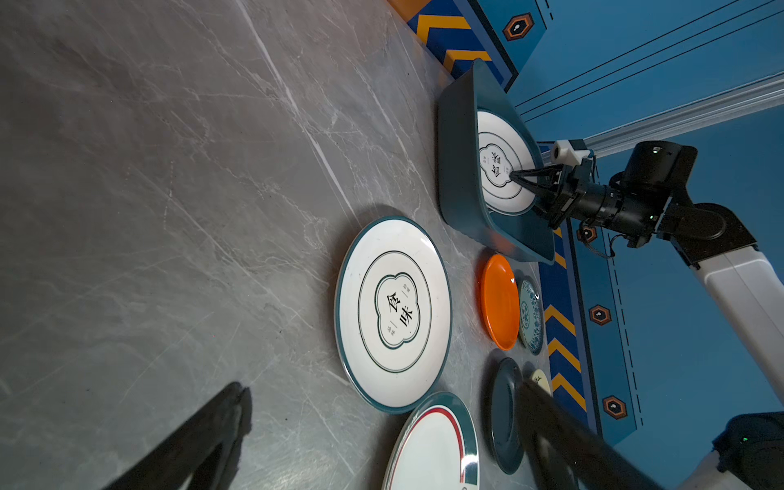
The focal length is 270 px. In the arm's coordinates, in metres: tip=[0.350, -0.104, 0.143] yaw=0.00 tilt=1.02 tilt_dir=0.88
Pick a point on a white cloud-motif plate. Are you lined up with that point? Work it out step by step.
White cloud-motif plate: at (393, 300)
Where the gripper would land if it went straight down: (236, 359)
Error right in the image ≈ 0.153 m
Error up in the image ≈ 0.041 m
Image right, in the arm's axes = (cos(yaw), sin(yaw)) = (cos(0.00), sin(0.00)) = (1.000, 0.000)
Image up, in the arm's axes = (-sin(yaw), cos(yaw)) = (0.000, 1.000)
Move = error right × image right + error up × image up = 0.153 × (1.000, 0.000) + 0.041 × (0.000, 1.000) = (0.153, 0.041) m
Goal = tip + move = (0.350, -0.104) + (0.153, 0.041) = (0.503, -0.063) m
Distance to move = √(0.153² + 0.041²) = 0.158 m
Lined up (within 0.02 m)? 0.158 ≥ 0.02, so no
